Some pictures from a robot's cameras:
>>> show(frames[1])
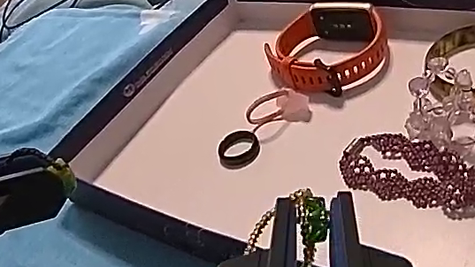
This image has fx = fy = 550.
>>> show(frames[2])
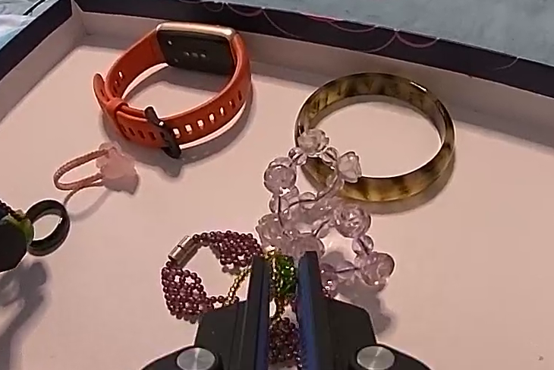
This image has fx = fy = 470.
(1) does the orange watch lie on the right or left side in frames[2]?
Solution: Left.
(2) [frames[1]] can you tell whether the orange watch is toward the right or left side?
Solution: Right.
